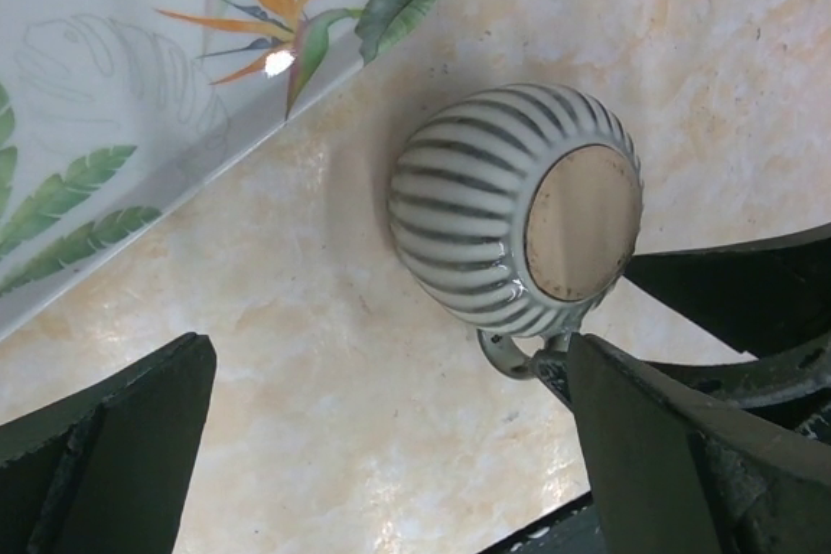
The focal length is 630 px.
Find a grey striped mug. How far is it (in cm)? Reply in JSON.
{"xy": [515, 179], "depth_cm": 21.4}
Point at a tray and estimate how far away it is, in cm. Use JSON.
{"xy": [28, 74], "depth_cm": 19.7}
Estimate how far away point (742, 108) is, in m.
0.38
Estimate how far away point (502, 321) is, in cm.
23.6
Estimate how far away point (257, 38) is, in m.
0.23
